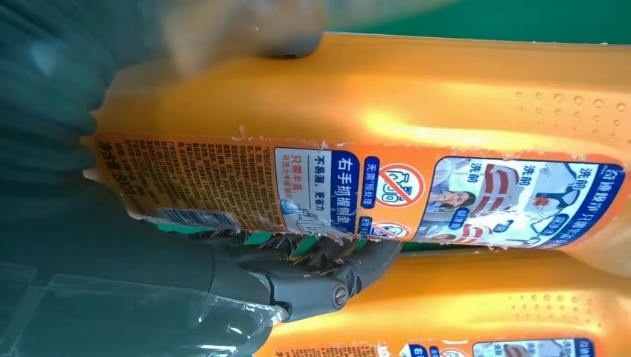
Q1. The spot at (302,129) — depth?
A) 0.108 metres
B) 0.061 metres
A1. A

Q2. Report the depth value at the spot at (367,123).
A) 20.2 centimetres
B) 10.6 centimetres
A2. B

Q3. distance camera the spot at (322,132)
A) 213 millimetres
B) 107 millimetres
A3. B

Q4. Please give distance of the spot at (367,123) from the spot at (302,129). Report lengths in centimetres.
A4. 2.2 centimetres

